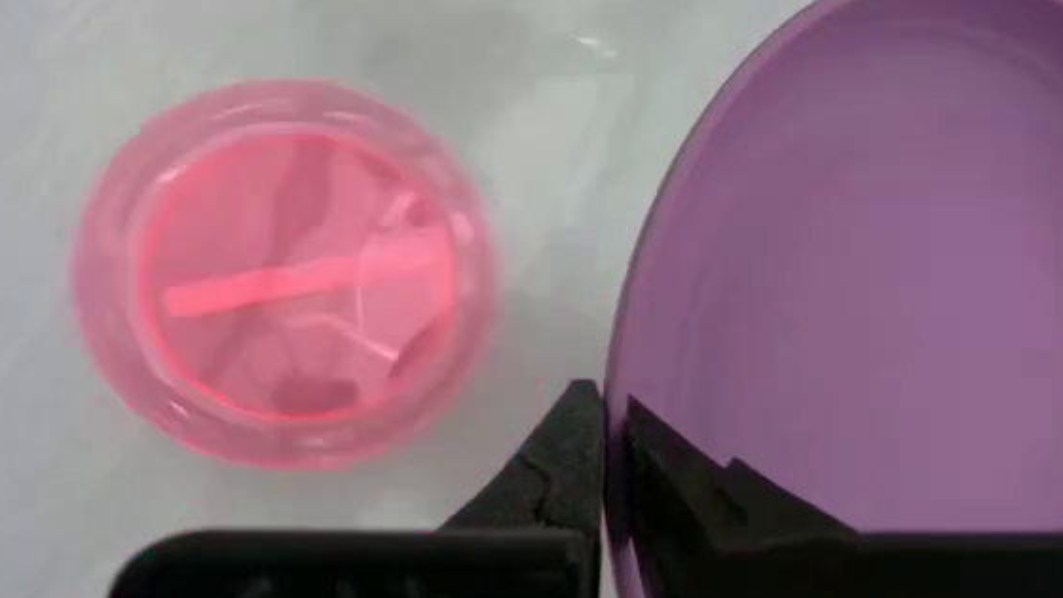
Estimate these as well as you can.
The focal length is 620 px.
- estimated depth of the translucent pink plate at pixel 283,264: 25.5 centimeters
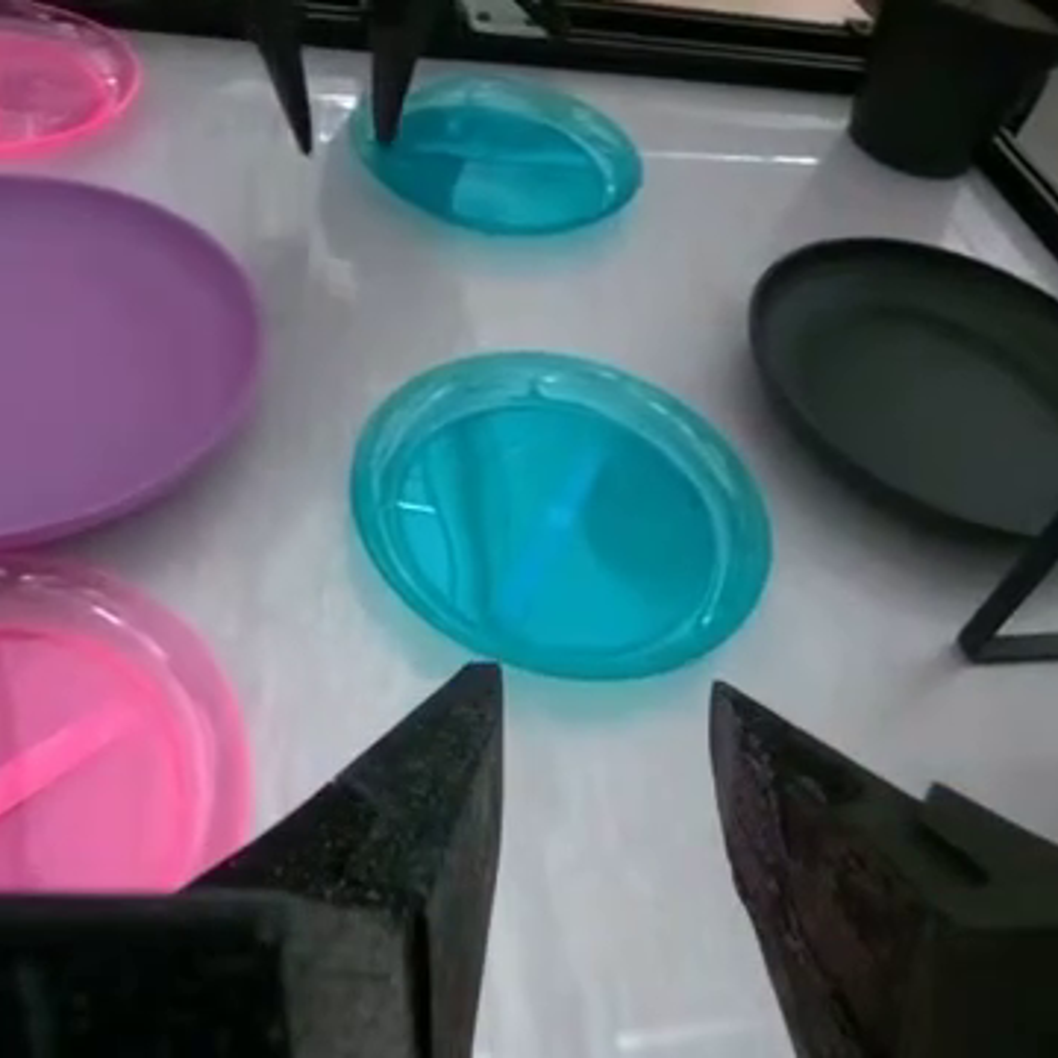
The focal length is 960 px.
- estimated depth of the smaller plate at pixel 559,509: 36.1 centimeters
